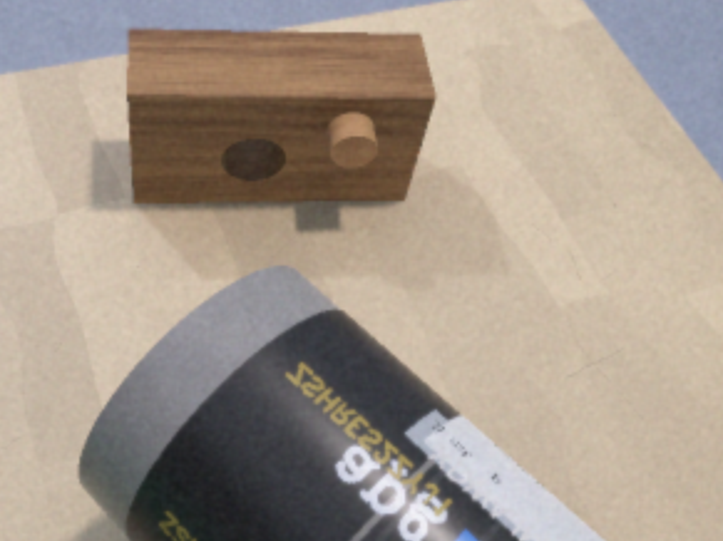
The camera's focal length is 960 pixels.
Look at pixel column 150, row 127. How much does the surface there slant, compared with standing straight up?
Around 0°.

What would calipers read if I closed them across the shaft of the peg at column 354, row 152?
Around 1.3 centimetres.

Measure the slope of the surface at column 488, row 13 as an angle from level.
Around 0°.

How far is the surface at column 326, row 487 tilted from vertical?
Around 74°.

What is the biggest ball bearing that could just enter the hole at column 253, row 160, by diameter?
Around 1.8 centimetres.

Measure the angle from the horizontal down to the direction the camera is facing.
Around 55°.

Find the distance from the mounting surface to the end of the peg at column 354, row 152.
Around 0.9 centimetres.

